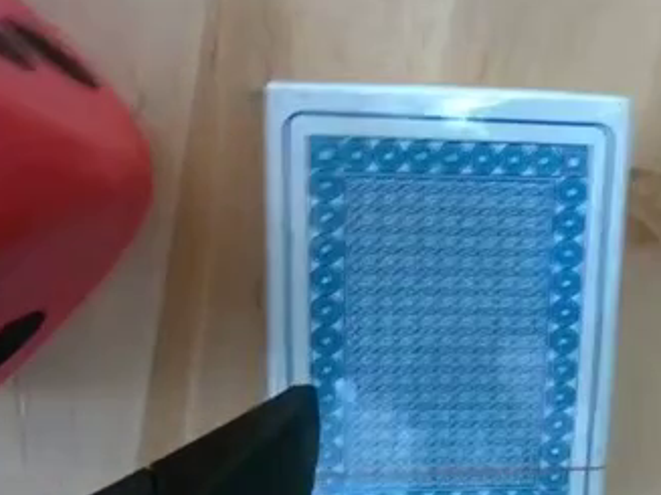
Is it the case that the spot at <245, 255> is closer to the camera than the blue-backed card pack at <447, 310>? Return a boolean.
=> False
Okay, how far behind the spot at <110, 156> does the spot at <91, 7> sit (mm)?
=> Along the optical axis, the spot at <91, 7> is offset behind the spot at <110, 156> by 33 mm.
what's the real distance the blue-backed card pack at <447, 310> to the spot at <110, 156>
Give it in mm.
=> The spot at <110, 156> lies at a distance from the blue-backed card pack at <447, 310> of about 61 mm.
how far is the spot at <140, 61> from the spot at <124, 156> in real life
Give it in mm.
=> distance from the spot at <124, 156> to the spot at <140, 61> is roughly 36 mm
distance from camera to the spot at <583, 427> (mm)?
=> The spot at <583, 427> lies at roughly 123 mm from the camera.
